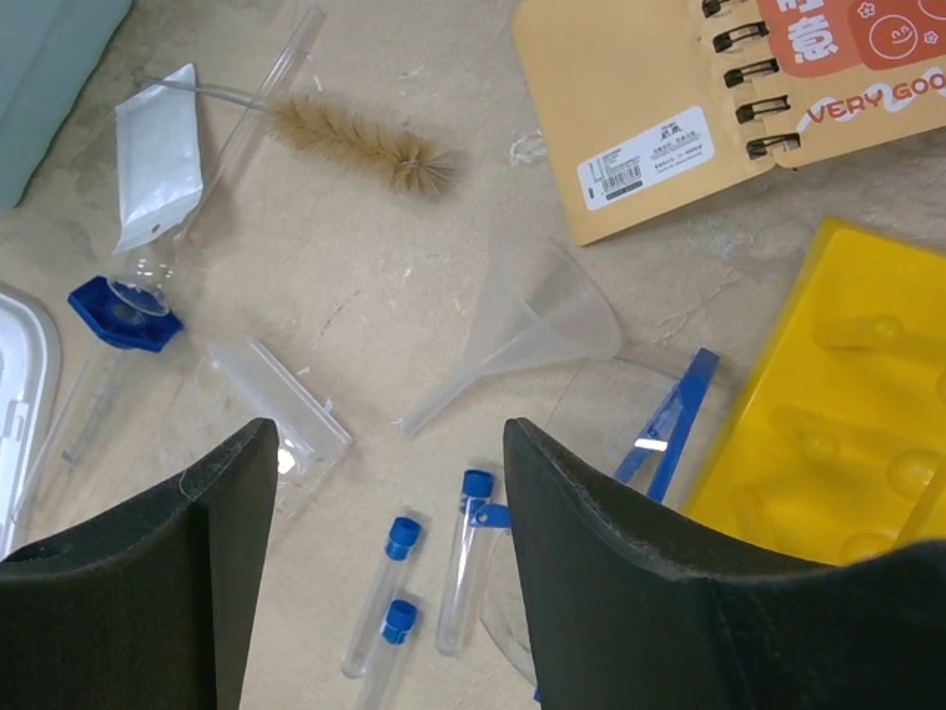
Looking at the image, is the brush situated on the gripper's left or right?
1) left 2) right
=> 1
In the left-right direction, how far is the blue cap at [404, 533] from the fingers?
=> 5 mm right
Is the brown notebook located on the left relative to the gripper in this image?
1) Yes 2) No
=> 2
Compute the depth of the blue cap at [404, 533] in camera coordinates.
1) 1029 mm 2) 1945 mm 3) 544 mm 4) 288 mm
=> 4
Need depth of the brush from the camera.
1) 466 mm 2) 204 mm 3) 134 mm 4) 308 mm
=> 4
